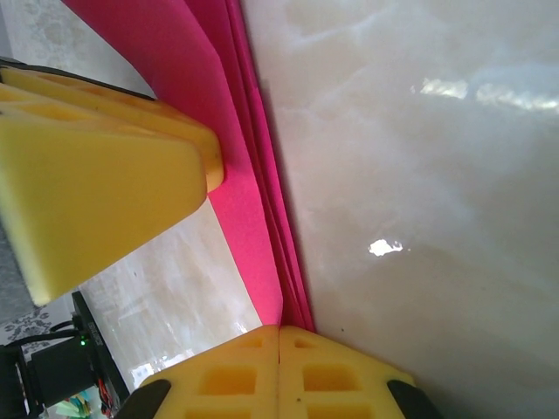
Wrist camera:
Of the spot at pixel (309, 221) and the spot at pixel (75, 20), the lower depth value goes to the spot at pixel (309, 221).
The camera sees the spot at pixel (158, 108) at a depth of 9.7 cm.
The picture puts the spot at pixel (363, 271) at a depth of 6.9 cm.
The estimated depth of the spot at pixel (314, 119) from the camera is 7.1 cm.
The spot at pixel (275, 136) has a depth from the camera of 8.1 cm.
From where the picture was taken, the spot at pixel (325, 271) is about 7.8 cm away.
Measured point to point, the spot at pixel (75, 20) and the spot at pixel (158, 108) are 14.2 cm apart.
